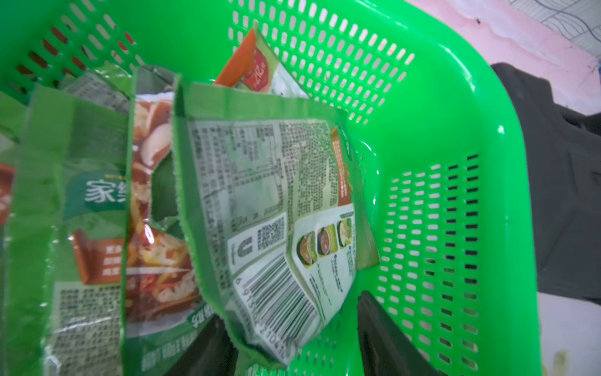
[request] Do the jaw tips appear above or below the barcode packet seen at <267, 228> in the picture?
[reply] Below.
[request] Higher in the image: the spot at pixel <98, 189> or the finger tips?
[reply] The spot at pixel <98, 189>.
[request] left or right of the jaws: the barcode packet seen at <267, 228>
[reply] Left.
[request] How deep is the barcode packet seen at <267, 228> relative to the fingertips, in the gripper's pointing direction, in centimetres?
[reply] 1.3cm.
